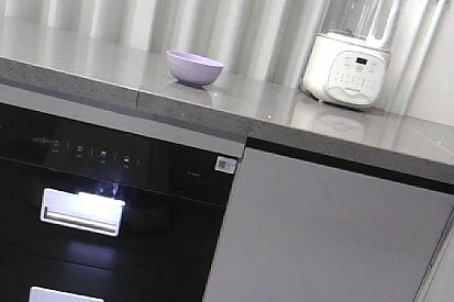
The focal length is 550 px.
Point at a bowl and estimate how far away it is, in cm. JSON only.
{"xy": [194, 69], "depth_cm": 121.2}
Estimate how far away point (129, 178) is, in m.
1.148
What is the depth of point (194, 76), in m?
1.224
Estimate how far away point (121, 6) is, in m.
1.650
